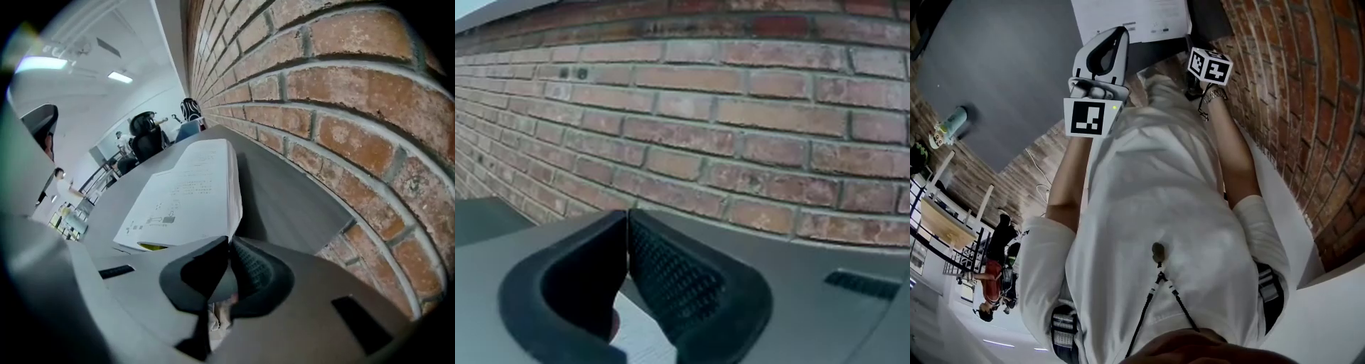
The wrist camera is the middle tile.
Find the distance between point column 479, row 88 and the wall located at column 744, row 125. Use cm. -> 102.8 centimetres
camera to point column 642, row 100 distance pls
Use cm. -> 44.9 centimetres
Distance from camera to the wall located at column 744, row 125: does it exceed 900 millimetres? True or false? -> false
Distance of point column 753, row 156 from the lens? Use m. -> 0.413 metres
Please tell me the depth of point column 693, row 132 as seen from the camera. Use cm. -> 43.2 centimetres
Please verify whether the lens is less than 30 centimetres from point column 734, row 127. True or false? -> false
